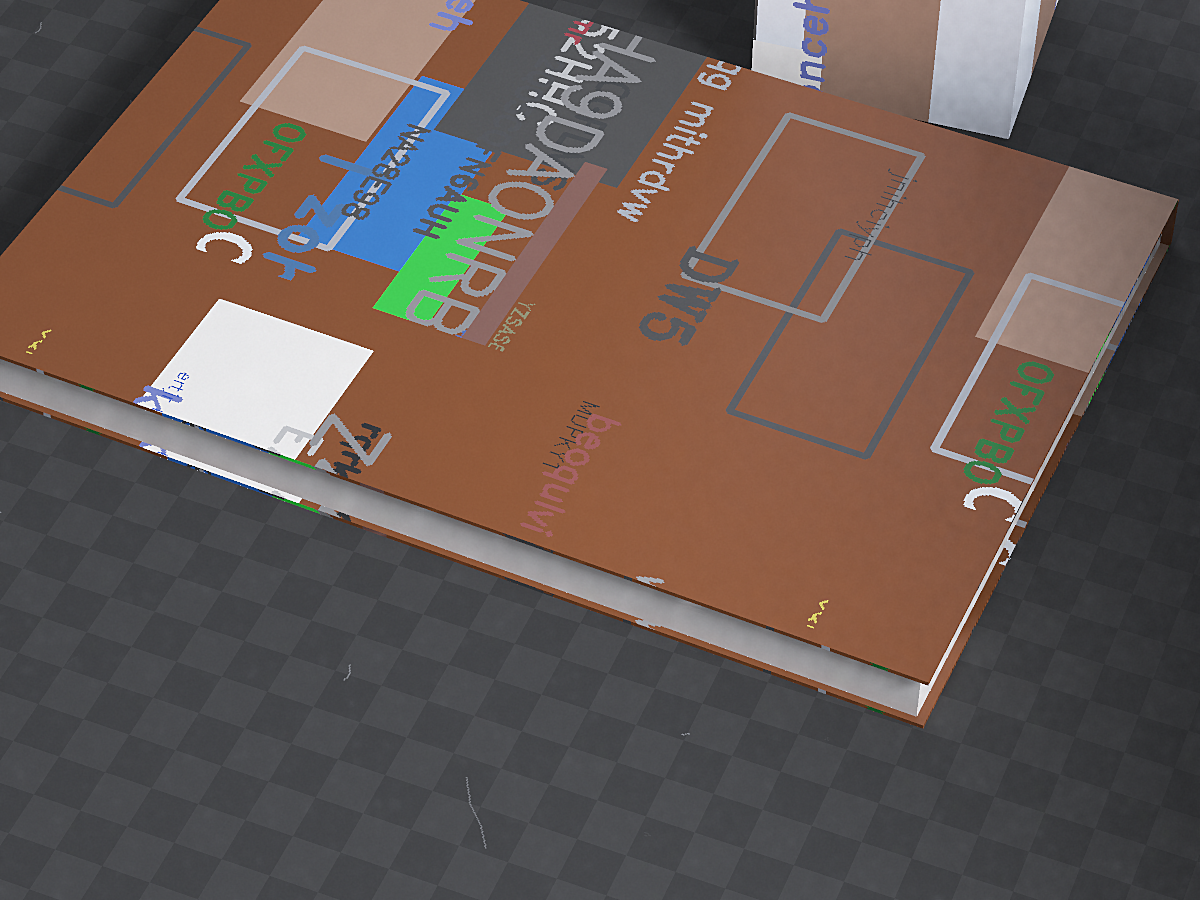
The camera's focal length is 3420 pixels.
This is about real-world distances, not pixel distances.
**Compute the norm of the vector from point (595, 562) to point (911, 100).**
roughly 16.7 cm

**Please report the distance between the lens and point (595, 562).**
roughly 68.0 cm

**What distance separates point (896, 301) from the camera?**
roughly 73.2 cm

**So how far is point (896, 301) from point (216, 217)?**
roughly 14.9 cm

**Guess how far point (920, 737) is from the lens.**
roughly 66.8 cm

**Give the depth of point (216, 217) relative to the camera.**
roughly 74.8 cm

